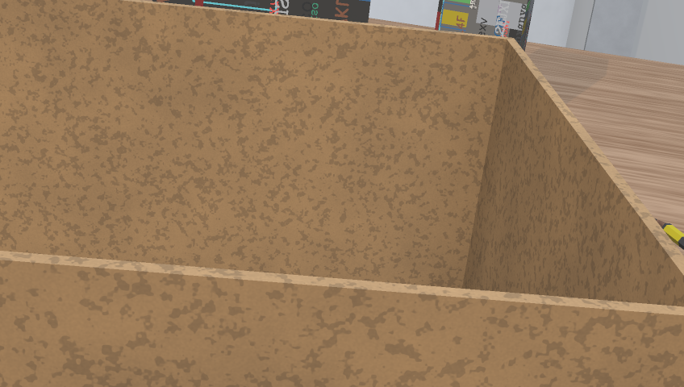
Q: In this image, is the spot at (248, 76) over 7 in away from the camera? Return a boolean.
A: true
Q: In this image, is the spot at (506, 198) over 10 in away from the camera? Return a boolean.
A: true
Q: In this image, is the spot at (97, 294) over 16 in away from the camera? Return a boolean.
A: false
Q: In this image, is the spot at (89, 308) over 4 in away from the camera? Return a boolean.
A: true
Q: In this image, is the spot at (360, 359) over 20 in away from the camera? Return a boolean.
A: false
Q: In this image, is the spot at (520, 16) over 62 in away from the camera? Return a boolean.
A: false
